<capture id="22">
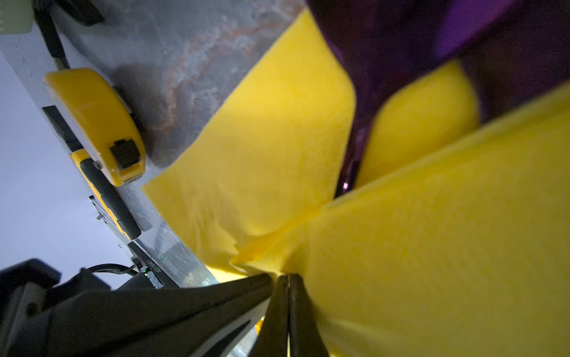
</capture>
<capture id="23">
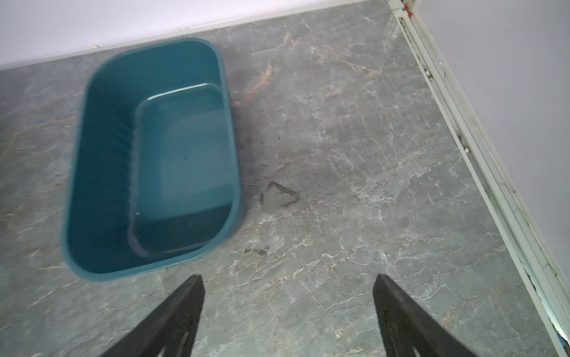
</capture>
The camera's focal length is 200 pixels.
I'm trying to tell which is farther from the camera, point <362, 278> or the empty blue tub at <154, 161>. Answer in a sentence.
Between point <362, 278> and the empty blue tub at <154, 161>, the more distant from the lens is the empty blue tub at <154, 161>.
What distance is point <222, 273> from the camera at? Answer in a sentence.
Along the camera's viewing axis, point <222, 273> is 0.221 m out.
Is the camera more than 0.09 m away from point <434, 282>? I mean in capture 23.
yes
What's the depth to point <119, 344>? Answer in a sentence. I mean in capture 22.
From where the picture was taken, point <119, 344> is about 0.067 m away.
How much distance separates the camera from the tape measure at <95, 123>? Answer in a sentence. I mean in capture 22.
The tape measure at <95, 123> sits 0.100 m from the camera.
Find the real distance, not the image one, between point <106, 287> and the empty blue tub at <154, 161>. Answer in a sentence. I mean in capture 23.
Measured in 3D, the distance from point <106, 287> to the empty blue tub at <154, 161> is 0.143 m.
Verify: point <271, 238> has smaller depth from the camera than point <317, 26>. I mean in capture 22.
no
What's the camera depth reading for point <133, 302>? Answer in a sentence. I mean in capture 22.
From the look of it, point <133, 302> is 0.077 m from the camera.
